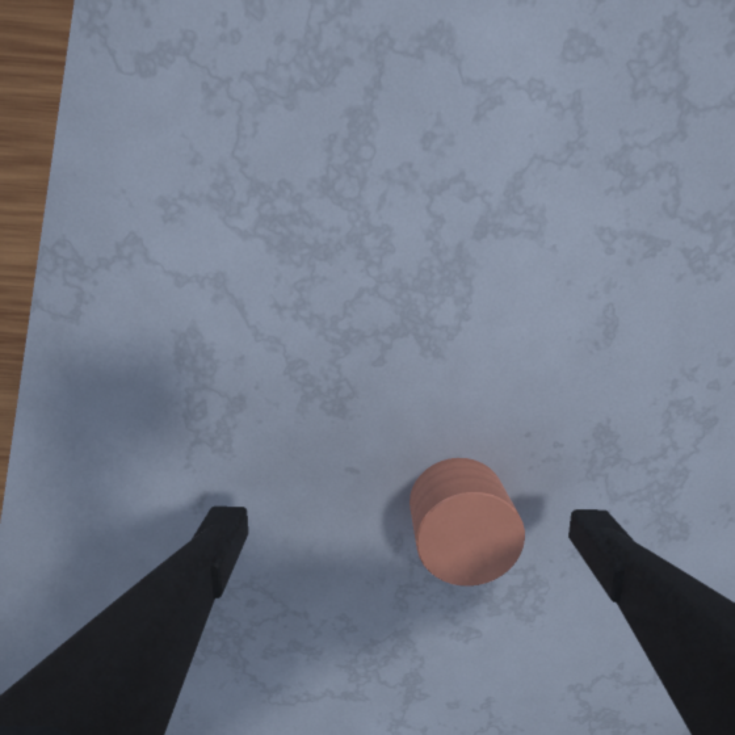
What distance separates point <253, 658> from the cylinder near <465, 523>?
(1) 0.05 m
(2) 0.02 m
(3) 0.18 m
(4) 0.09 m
(4) 0.09 m

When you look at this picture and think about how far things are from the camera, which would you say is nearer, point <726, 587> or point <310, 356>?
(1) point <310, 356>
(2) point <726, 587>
(1) point <310, 356>

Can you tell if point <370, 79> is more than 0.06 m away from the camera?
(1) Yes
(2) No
(1) Yes

